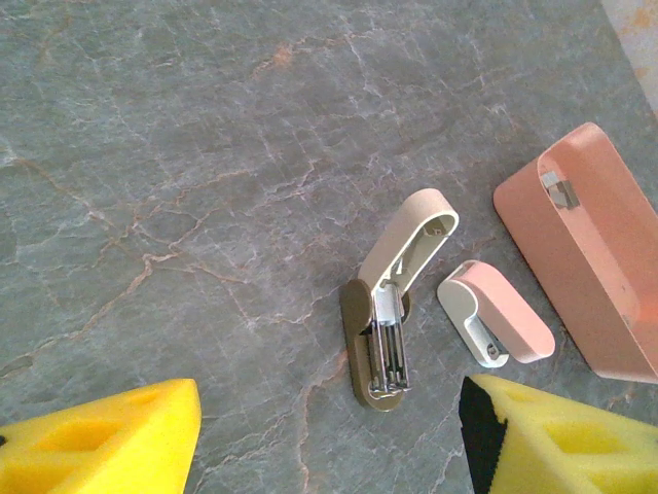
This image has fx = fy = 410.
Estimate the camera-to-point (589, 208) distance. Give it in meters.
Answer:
0.363
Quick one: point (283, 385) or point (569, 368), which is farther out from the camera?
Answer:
point (569, 368)
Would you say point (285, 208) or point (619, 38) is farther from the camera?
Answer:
point (619, 38)
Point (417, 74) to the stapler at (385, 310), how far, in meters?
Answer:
0.201
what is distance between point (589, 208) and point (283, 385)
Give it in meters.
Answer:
0.328
